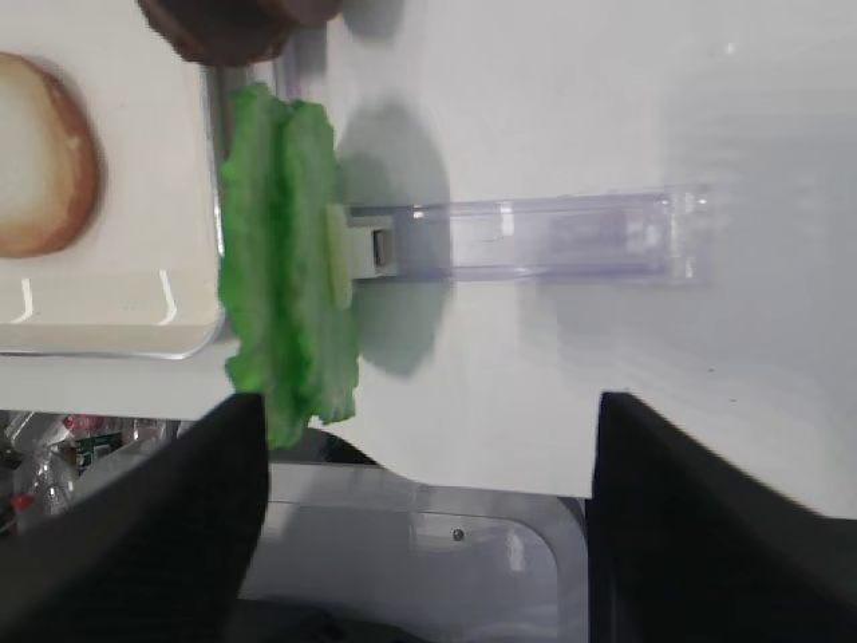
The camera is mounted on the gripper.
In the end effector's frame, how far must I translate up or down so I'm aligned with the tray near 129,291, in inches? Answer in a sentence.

The up/down move of the end effector in its own frame that lines it up with the tray near 129,291 is 1.8 in down.

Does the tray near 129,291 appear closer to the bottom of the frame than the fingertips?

No.

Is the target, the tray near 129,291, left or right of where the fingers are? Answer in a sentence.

With the gripper as reference, the tray near 129,291 sits to the left.

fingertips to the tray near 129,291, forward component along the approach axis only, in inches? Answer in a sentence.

The fingertips would draw level with the tray near 129,291 after a forward move of 7.7 in.

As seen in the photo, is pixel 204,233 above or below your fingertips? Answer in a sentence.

In the photo, pixel 204,233 is above the fingertips.

